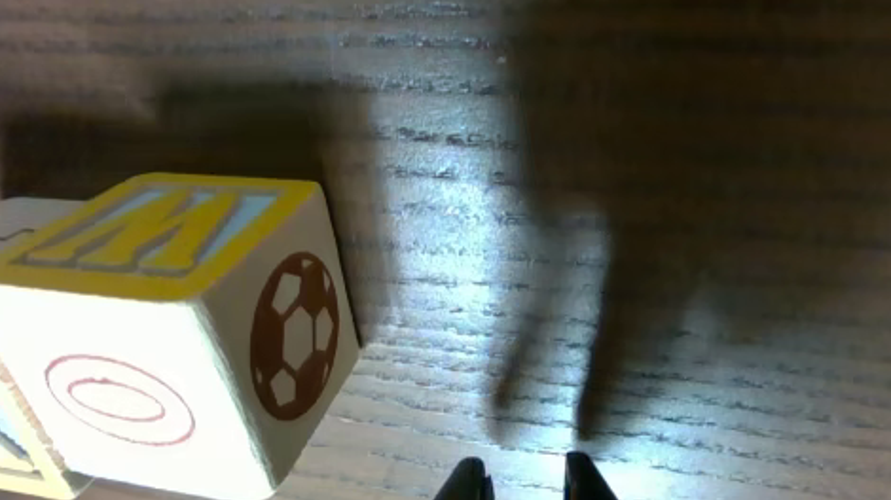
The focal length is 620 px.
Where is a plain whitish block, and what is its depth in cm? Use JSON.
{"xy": [163, 311], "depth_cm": 6.2}
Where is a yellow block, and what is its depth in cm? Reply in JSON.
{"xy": [150, 243], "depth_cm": 7.0}
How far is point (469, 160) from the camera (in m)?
0.08
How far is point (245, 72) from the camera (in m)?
0.08
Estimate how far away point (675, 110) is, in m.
0.07
